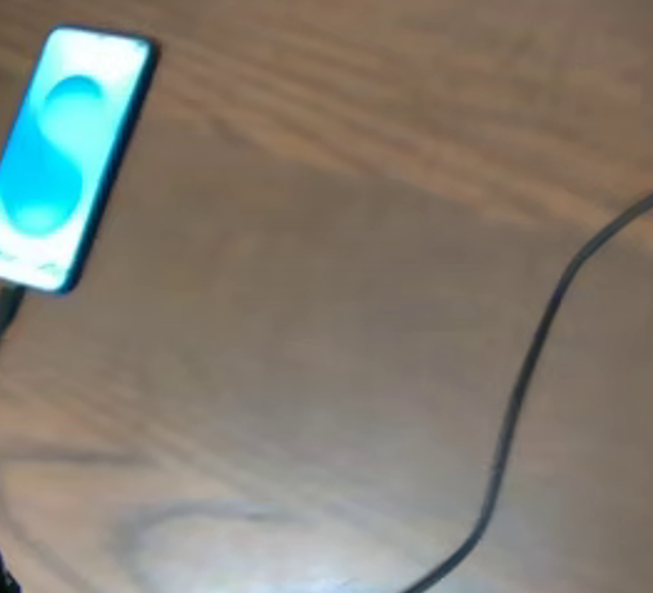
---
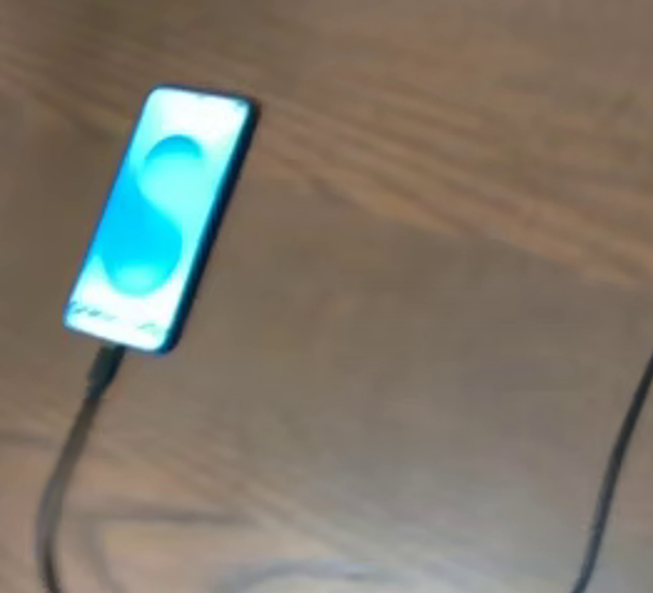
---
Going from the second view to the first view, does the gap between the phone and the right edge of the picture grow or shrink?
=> grow
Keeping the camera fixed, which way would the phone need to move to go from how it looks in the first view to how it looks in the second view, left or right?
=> right
